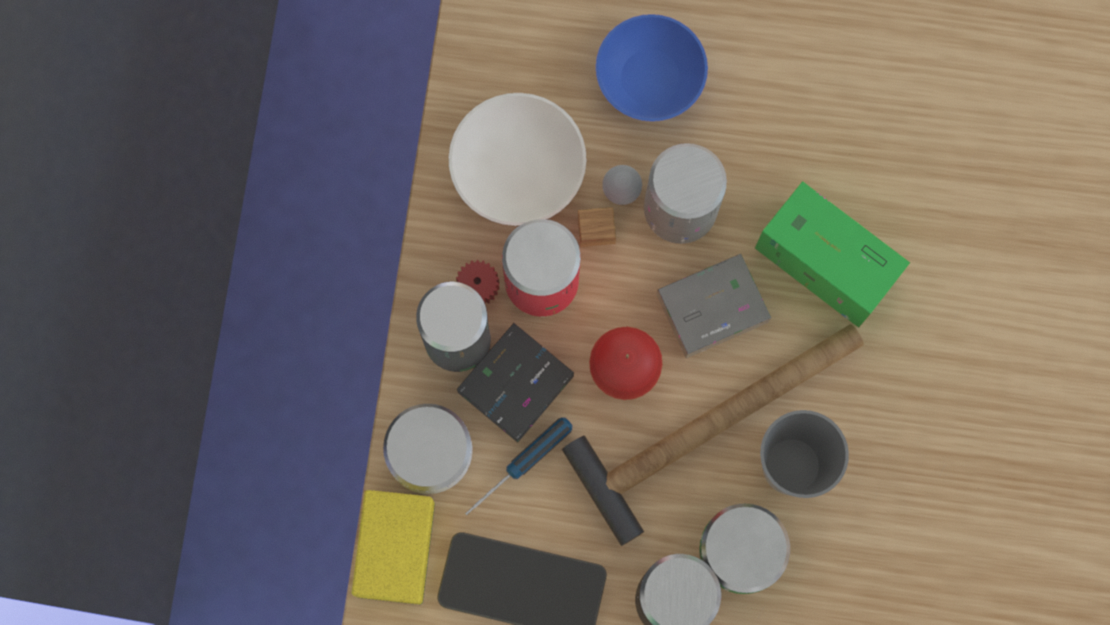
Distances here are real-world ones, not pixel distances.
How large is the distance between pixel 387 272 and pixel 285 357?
0.656 feet

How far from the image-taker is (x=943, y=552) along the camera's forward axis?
1827 mm

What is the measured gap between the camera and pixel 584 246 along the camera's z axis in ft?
6.18

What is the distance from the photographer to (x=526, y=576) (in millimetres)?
1814

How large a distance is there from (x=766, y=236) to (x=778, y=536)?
289 mm

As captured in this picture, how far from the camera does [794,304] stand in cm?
187.6

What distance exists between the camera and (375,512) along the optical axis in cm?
179.4

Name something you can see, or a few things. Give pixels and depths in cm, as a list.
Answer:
- can (745, 548): 179.3 cm
- hammer (695, 433): 182.5 cm

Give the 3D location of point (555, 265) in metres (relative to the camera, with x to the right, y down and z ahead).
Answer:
(0.000, -0.044, 1.771)

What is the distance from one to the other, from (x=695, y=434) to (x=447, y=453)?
0.24m

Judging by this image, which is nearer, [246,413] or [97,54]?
[97,54]

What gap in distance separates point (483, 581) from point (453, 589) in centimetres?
3.0

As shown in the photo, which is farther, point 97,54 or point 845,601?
point 97,54

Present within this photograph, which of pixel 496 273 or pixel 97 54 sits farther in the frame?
pixel 97 54

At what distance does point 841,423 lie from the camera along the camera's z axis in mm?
1852

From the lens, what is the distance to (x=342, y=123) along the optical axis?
289.9 centimetres

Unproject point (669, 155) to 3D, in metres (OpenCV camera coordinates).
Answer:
(0.109, -0.150, 1.793)

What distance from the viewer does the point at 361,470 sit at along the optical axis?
9.159 ft
